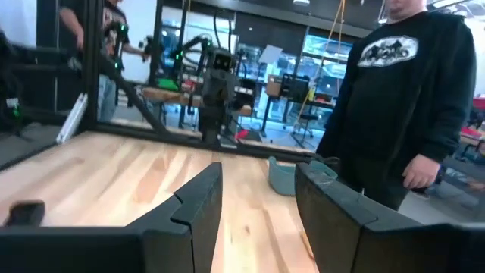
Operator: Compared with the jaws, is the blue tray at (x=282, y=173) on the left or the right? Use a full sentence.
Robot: The blue tray at (x=282, y=173) is positioned to the gripper's right.
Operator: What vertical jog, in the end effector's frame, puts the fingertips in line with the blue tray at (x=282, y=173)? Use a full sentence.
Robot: The gripper's vertical error to the blue tray at (x=282, y=173), expressed in its own frame, is 21.0 centimeters down.
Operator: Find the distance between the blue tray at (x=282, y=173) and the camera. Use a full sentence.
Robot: The photo places the blue tray at (x=282, y=173) at a depth of 54.3 centimeters.
